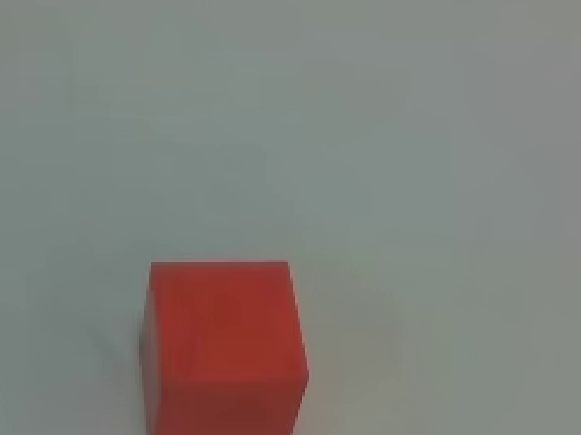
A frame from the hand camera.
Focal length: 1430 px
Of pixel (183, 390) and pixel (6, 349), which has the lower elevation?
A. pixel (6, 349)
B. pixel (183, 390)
A.
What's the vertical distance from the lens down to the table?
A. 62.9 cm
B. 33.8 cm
B.
